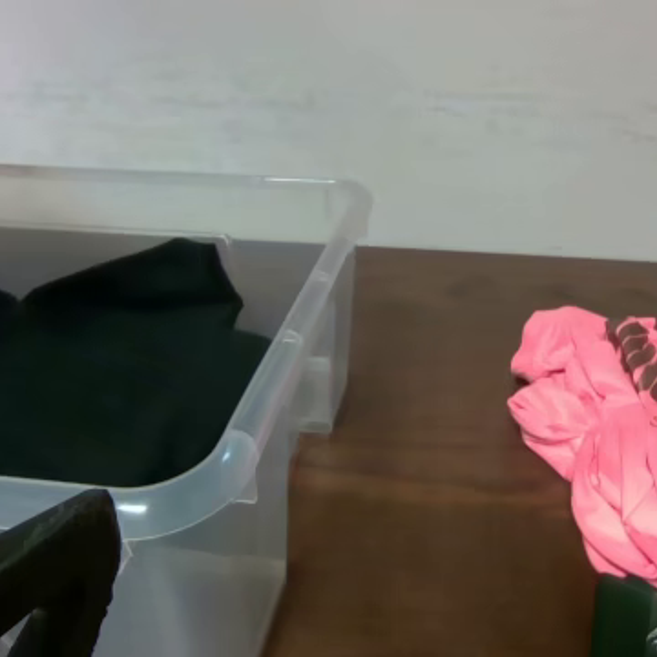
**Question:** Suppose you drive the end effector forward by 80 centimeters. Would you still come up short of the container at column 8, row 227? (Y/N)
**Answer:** N

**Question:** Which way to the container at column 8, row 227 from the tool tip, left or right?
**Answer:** left

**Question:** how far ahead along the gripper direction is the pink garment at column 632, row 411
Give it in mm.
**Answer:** around 210 millimeters

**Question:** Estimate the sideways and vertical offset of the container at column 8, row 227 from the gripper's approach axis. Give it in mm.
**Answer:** left by 276 millimeters, down by 33 millimeters

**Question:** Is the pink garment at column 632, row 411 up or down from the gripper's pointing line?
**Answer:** down

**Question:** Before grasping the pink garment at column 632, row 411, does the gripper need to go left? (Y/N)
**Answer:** N

